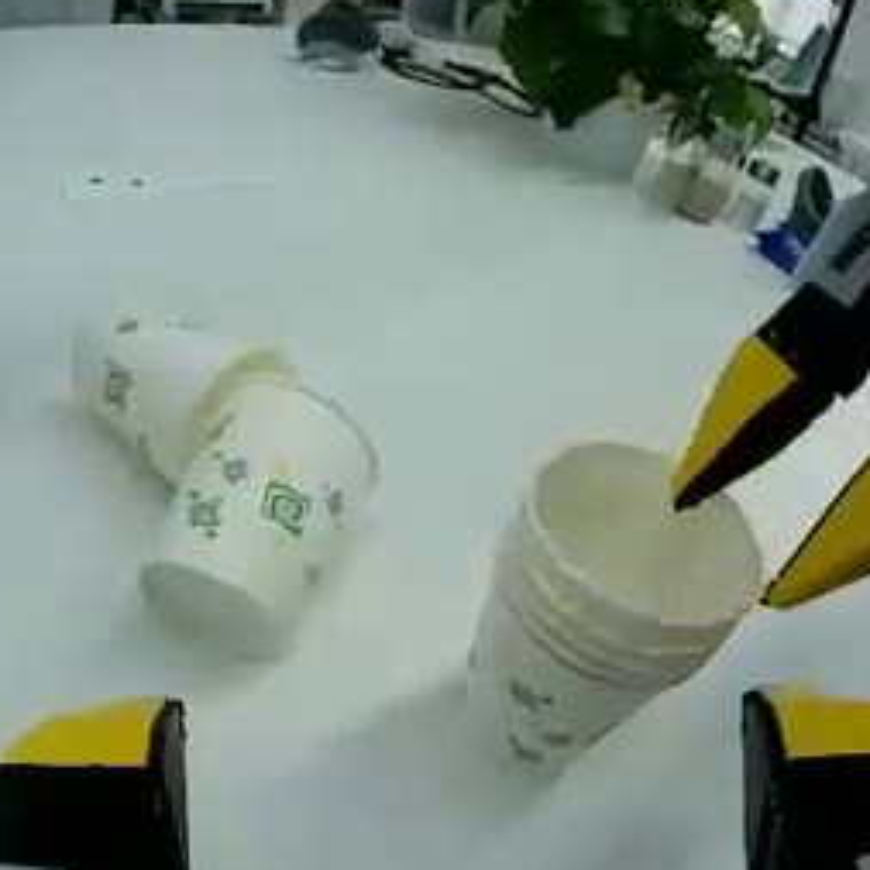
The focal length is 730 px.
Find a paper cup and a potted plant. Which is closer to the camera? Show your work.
Paper cup: pixel (269, 503), depth ≈ 23.7 cm
Potted plant: pixel (603, 29), depth ≈ 71.7 cm
Depths: 23.7 < 71.7
Closer to the camera: paper cup
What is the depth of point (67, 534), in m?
0.259
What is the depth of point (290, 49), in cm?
102.9
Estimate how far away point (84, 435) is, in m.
0.305
